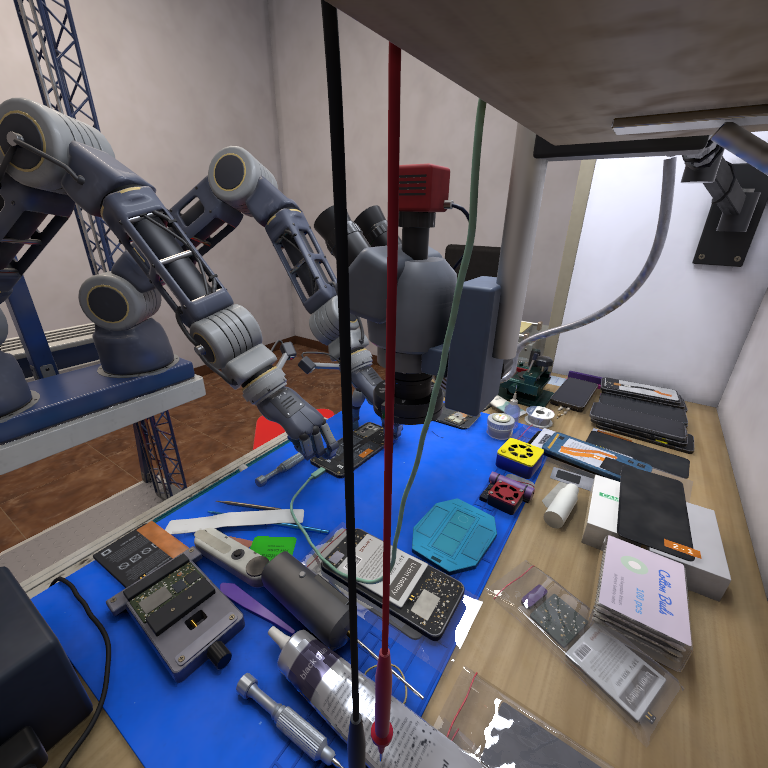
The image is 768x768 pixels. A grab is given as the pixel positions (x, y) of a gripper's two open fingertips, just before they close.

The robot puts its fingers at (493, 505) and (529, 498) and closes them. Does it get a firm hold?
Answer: No

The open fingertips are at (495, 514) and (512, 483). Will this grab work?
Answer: Yes

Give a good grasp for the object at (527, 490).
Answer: [[479, 487], [528, 507]]

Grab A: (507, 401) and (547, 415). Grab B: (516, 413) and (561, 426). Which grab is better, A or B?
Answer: B

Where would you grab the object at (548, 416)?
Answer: [[520, 415], [558, 423]]

